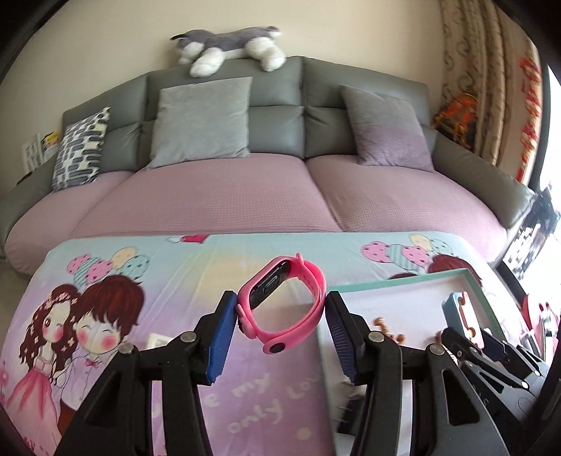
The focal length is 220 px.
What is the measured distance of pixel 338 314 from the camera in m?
0.092

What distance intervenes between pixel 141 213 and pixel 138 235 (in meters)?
0.093

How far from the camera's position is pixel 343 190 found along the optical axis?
1.900 ft

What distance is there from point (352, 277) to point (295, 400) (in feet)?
0.636

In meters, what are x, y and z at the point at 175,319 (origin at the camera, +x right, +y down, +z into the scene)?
(-0.136, 0.102, 0.245)

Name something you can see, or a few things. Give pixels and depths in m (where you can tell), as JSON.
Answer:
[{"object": "plush dog", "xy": [231, 46]}, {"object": "grey sofa", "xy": [274, 116], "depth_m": 0.807}, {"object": "cartoon-print table cover", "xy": [105, 281], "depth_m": 0.274}, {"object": "pink wristband watch", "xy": [284, 305], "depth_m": 0.273}]

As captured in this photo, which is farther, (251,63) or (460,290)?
(251,63)

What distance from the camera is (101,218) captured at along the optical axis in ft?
1.462

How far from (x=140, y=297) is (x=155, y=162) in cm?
61.2

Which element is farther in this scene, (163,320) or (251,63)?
(251,63)

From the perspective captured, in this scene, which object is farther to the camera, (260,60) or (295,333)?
(260,60)

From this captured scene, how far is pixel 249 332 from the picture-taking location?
0.103 meters

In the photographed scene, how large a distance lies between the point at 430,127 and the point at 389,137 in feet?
1.766

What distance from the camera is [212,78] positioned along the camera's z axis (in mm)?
711

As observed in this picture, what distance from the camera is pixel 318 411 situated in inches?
6.65

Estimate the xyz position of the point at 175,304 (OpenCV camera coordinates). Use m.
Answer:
(-0.143, 0.087, 0.262)

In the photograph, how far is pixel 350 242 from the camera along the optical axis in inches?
14.94

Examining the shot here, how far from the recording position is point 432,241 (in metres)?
0.380
